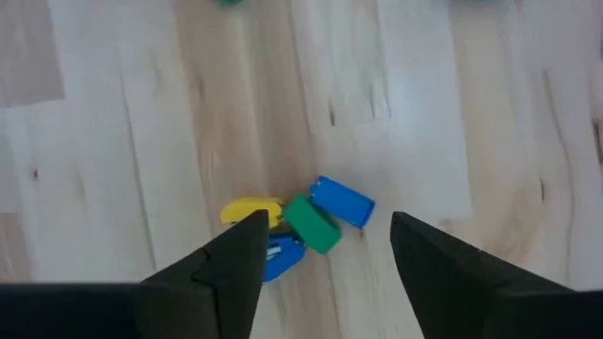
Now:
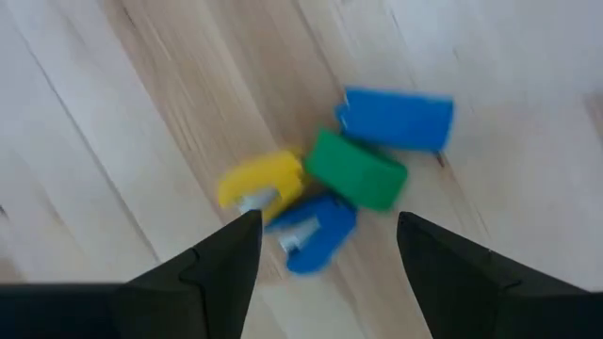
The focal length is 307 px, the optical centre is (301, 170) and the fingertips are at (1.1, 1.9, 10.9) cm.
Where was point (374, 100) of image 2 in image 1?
[333, 188]
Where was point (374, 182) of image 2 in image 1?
[320, 234]
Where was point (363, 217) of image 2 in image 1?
[308, 254]
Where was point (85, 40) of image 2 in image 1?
[165, 88]
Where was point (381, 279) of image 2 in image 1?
[306, 300]
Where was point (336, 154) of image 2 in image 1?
[303, 211]
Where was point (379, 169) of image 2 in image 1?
[325, 227]
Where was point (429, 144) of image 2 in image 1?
[357, 221]
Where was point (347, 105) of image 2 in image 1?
[317, 185]
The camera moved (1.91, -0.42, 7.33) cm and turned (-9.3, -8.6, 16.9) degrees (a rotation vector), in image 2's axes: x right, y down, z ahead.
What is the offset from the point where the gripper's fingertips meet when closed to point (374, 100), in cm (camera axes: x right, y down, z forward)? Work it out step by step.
Same point in image 1: (333, 188)
Lens distortion: small
With the camera's turn undone = (333, 188) rotated by (9.3, 8.6, -16.9) degrees = (377, 121)
Shift in y = 121 − 100 = 21 px
Pixels from centre = 121 − 170 = -49 px
Depth = (focal length × move down − pixels from centre × move ahead) / shift = (307 × (-0.42) − (-49) × 7.33) / 21 = (-128.94 − (-359.17)) / 21 = 230.23 / 21 = 11.0 cm
Right of the camera = (x − centre x) × depth / focal length = (374 − 301) × 11.0 / 307 = 2.6 cm
Down from the camera = (y − centre y) × depth / focal length = (100 − 170) × 11.0 / 307 = -2.5 cm
From the fingertips = (right, down, depth) − fingertips = (2.6, -2.5, 11.0) − (1.1, 1.9, 10.9) = (1.5, -4.4, 0.1) cm
Would closing now pinch that exact spot? no
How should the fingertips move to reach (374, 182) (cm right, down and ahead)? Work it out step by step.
Same point in image 1: (320, 234)
Lens distortion: small, but the point shifts too little to triangulate reliably
Depth ≈ 10.7 cm
Right of the camera = (x − centre x) × depth / focal length = (374 − 301) × 10.7 / 307 = 2.5 cm
Down from the camera = (y − centre y) × depth / focal length = (182 − 170) × 10.7 / 307 = 0.4 cm
From the fingertips = (right, down, depth) − fingertips = (2.5, 0.4, 10.7) − (1.1, 1.9, 10.9) = (1.4, -1.5, -0.2) cm
Would closing now pinch that exact spot? maybe
